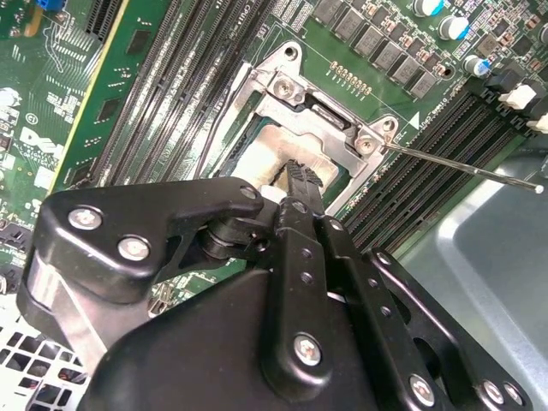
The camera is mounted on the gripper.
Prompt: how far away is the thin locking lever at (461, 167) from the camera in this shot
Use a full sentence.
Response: From the lens, the thin locking lever at (461, 167) is about 11.7 cm away.

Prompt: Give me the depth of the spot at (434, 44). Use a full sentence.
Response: In camera coordinates, the spot at (434, 44) has a depth of 14.1 cm.

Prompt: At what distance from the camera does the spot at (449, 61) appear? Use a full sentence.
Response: The distance between the lens and the spot at (449, 61) is 14.4 cm.

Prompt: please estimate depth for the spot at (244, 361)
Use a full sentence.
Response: From where the picture was taken, the spot at (244, 361) is about 6.1 cm away.

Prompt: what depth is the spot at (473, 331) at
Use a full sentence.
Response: Relative to the camera, the spot at (473, 331) sits at a depth of 14.5 cm.

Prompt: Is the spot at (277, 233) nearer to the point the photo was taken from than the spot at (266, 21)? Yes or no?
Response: Yes.

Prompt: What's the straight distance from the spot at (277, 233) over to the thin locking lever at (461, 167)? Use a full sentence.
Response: From the spot at (277, 233) to the thin locking lever at (461, 167) it is 6.9 cm.

